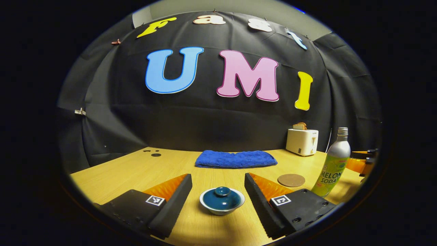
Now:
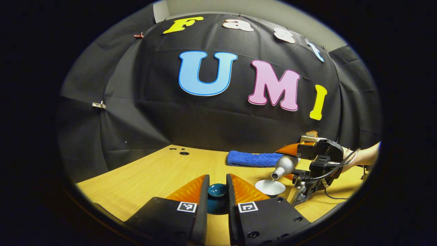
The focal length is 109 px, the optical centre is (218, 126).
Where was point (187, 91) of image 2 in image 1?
[153, 90]
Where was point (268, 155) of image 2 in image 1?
[247, 154]
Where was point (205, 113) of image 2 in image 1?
[172, 111]
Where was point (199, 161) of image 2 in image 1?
[167, 162]
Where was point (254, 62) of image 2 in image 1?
[222, 52]
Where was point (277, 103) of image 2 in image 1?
[253, 93]
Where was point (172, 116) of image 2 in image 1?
[143, 117]
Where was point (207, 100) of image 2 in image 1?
[174, 98]
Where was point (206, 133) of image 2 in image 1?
[177, 133]
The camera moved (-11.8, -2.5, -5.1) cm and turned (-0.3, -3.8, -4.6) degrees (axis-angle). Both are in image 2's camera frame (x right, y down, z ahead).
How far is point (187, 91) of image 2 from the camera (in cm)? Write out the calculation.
Same point in image 1: (153, 90)
Lens distortion: too large to triangulate
Depth: about 53.9 cm
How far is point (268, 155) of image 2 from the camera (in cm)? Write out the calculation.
Same point in image 1: (247, 154)
Lens distortion: too large to triangulate
Depth: about 54.7 cm
